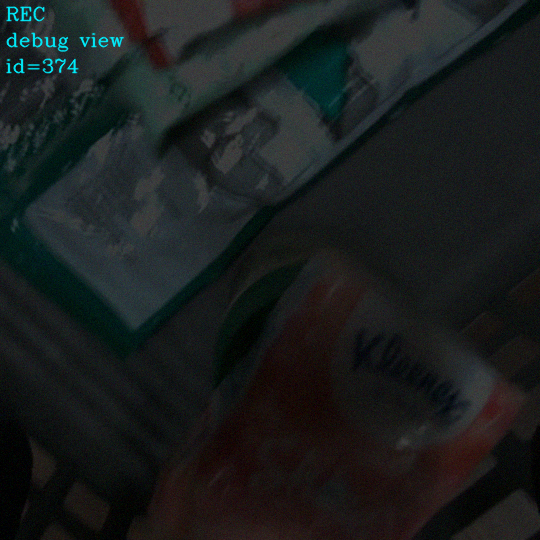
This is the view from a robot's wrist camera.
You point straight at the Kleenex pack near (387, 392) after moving 0.8 inches right and 0.4 inches up.
